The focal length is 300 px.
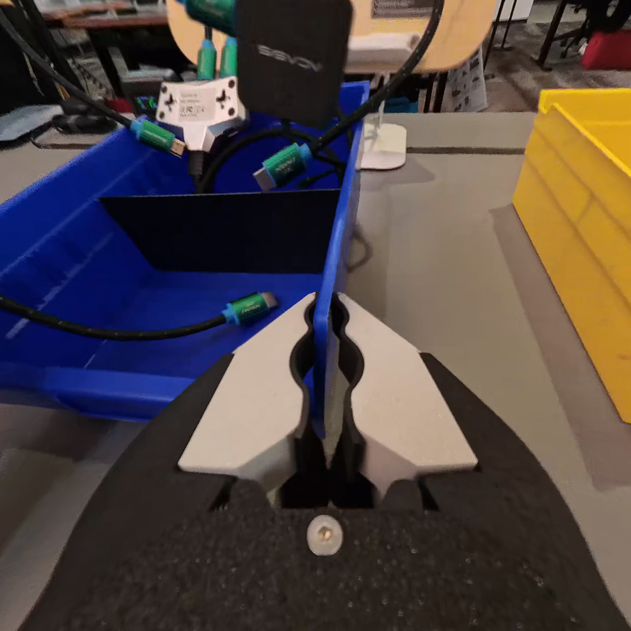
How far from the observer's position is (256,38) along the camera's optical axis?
0.17m

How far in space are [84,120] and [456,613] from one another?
77.7 cm

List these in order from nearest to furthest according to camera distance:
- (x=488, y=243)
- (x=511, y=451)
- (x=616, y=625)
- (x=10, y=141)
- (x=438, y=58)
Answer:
1. (x=616, y=625)
2. (x=511, y=451)
3. (x=488, y=243)
4. (x=438, y=58)
5. (x=10, y=141)

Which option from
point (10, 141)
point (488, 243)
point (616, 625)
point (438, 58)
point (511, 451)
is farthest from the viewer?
point (10, 141)

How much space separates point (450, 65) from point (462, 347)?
304mm

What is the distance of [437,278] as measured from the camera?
27.3 cm

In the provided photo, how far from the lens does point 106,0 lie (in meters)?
2.27

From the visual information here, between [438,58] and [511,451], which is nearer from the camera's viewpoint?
[511,451]

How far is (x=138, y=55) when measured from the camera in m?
2.35

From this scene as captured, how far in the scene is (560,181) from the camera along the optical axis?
0.24 m

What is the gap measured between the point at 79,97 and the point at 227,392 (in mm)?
326

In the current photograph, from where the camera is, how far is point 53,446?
0.20 meters

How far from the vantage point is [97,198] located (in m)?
0.25

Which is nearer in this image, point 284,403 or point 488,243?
point 284,403

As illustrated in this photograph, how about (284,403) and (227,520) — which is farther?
(284,403)

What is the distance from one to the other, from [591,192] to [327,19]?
0.663 feet

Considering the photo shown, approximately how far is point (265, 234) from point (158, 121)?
173 millimetres

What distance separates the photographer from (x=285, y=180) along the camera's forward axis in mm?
221

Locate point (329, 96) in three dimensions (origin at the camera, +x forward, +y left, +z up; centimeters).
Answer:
(18.4, -1.0, 12.8)

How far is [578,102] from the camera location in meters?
0.27

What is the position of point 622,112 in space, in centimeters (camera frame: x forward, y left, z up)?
(27.4, -28.6, 18.8)

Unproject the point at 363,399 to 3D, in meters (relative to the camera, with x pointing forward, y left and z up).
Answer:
(0.078, -0.013, -0.022)
